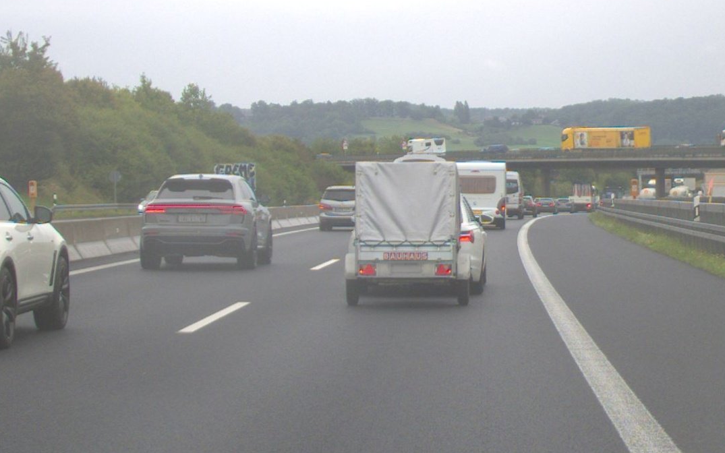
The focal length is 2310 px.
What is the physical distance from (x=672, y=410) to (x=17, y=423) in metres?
4.33

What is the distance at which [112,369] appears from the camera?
1888cm

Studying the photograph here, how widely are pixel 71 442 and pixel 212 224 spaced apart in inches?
1052

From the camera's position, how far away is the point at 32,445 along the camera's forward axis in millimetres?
13320

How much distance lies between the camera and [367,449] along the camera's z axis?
13.2 metres

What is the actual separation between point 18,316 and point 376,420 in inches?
265

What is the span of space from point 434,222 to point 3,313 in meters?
8.63

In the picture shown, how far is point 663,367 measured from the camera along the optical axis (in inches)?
756

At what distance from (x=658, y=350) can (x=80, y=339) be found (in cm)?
551

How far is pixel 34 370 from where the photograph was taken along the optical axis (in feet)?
61.6

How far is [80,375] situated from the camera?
18.0m

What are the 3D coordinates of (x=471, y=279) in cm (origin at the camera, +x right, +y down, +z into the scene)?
(130, 63, 2770)

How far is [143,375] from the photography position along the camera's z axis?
18367 mm

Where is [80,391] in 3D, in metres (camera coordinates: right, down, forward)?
(-2.01, 1.18, 16.64)

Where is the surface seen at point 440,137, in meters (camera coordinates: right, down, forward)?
(0.95, -1.07, 27.88)

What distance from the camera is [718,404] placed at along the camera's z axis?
15.8 metres

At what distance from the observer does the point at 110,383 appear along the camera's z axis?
17.6m

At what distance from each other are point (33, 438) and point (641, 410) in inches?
165
